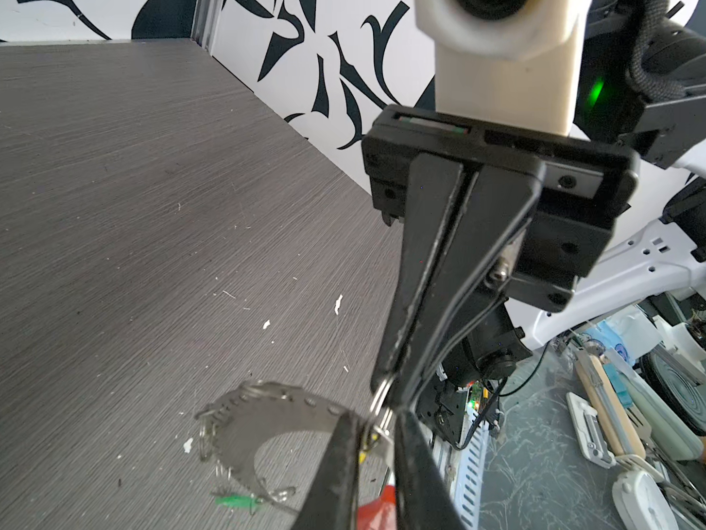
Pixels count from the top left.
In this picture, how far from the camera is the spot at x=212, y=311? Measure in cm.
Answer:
39.0 centimetres.
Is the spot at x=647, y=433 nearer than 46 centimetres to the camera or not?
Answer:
No.
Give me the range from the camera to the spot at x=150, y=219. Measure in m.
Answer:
0.418 metres.
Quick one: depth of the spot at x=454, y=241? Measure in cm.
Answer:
10.3 centimetres.
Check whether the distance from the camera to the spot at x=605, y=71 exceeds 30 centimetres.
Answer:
No.
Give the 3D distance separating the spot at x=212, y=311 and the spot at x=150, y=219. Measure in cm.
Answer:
13.9 centimetres.
